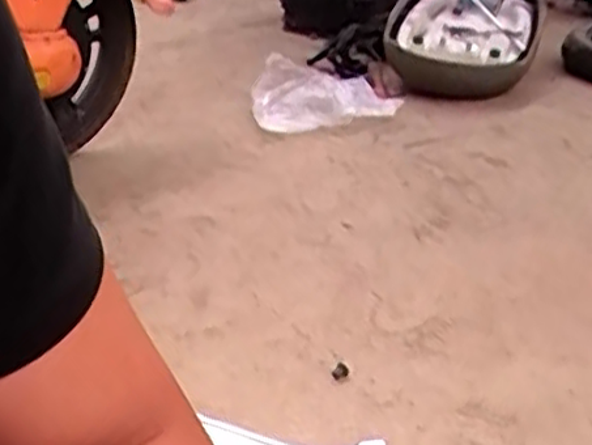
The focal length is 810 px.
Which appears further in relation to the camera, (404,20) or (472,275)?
(404,20)

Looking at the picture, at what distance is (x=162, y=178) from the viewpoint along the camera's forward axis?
120.5 centimetres

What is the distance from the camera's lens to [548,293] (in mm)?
826

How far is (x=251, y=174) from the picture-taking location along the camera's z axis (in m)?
1.140

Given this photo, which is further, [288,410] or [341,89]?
[341,89]

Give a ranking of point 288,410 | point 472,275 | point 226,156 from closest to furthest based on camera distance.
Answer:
1. point 288,410
2. point 472,275
3. point 226,156

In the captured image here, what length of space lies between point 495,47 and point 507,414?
2.168ft

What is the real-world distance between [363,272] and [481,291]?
0.426ft

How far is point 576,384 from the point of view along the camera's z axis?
2.433 ft

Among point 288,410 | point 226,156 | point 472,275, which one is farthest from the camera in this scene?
point 226,156

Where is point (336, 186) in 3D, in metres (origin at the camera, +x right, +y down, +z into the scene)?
(0.056, -0.050, 1.119)

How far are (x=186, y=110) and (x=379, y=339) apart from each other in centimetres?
79.9

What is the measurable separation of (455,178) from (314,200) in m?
0.199

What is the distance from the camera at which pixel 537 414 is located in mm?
690

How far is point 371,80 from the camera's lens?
139.4 cm

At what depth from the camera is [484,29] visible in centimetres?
123.3

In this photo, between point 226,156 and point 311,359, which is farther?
point 226,156

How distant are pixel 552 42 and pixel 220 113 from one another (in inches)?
21.79

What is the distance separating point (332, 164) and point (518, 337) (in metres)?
0.437

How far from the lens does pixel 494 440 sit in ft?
2.202

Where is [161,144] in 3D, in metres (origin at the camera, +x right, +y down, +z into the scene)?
(-0.223, -0.129, 1.332)

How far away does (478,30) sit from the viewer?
124.7 cm

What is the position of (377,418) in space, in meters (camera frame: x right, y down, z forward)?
(0.071, 0.172, 0.710)
